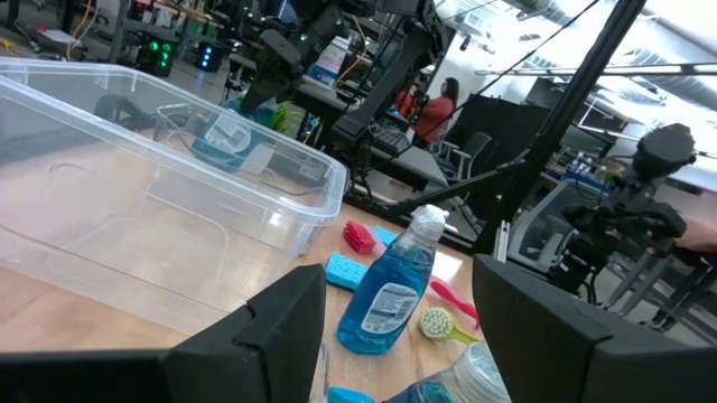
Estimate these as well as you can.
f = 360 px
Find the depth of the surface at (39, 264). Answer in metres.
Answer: ~0.277 metres.
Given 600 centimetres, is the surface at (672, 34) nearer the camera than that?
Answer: Yes.
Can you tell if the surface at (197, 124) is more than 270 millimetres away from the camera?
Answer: Yes.
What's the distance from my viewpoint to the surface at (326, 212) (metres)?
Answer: ~0.254 metres.
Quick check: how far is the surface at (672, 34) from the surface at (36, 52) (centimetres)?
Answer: ~653.9 centimetres.
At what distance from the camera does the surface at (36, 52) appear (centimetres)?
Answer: ~339.2 centimetres.
